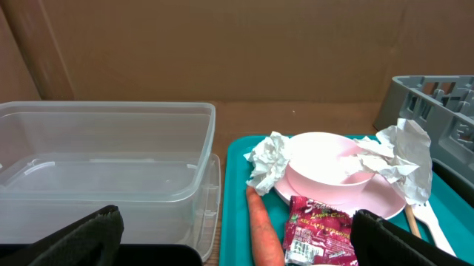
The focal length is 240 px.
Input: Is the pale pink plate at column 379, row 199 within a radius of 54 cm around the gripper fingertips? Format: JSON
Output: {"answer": true}
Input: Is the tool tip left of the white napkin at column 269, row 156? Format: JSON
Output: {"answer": true}
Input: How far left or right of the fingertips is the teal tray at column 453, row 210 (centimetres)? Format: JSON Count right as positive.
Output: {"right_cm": 27.1}
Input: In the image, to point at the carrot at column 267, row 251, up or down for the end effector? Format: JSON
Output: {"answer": "down"}
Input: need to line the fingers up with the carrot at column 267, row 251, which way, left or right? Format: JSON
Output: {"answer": "right"}
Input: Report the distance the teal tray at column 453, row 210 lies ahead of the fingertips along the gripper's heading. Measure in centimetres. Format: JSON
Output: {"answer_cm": 15.6}
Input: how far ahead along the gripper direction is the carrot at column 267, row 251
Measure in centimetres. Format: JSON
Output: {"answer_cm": 8.3}
